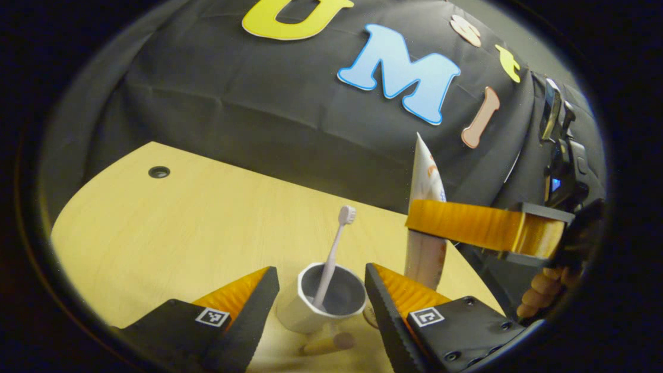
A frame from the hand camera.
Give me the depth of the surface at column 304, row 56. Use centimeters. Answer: around 43.9 cm
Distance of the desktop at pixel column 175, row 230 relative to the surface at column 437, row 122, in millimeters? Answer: around 823 mm
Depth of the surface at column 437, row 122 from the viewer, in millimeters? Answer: around 581 mm
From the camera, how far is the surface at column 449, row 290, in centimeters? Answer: around 40.1 cm
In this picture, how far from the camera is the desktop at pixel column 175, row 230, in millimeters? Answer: around 243 mm
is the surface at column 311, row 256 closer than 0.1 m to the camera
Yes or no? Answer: no
